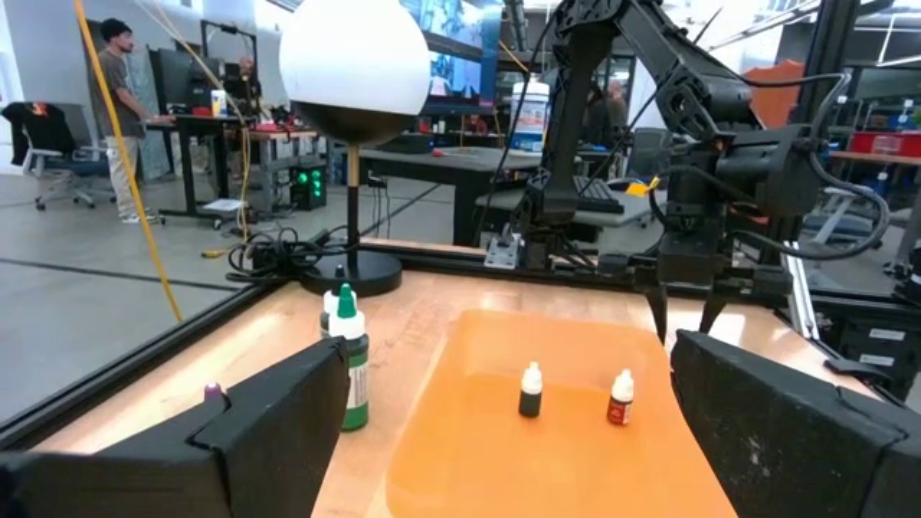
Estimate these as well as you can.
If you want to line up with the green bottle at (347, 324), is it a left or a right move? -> left
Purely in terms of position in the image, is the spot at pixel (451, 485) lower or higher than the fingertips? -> lower
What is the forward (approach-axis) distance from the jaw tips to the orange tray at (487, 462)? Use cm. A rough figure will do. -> 18
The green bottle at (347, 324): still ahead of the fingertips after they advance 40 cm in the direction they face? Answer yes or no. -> no
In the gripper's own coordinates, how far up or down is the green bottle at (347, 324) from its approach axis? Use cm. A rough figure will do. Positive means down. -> 11
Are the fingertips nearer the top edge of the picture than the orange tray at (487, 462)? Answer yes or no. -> yes
